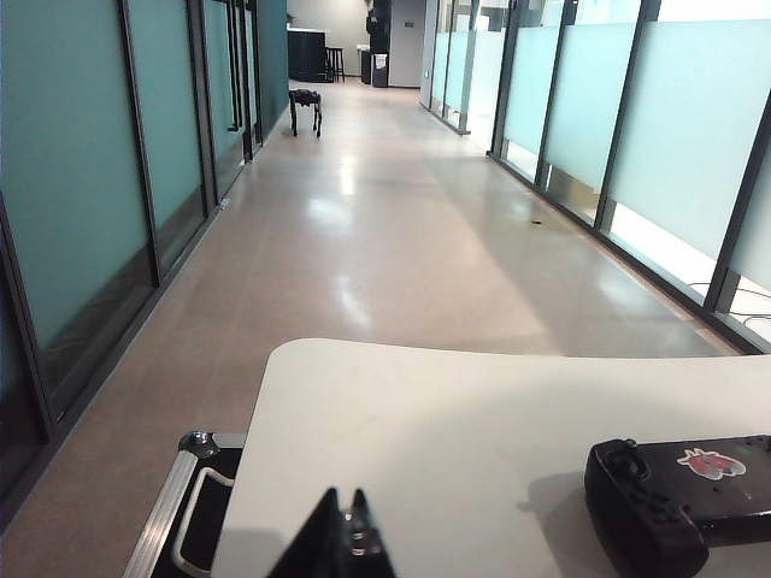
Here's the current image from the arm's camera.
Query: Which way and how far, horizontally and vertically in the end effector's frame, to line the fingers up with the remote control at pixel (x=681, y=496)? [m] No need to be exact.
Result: It's 0.21 m right and 0.23 m down.
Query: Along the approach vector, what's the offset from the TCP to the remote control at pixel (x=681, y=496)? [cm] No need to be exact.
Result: 20 cm along the approach axis.
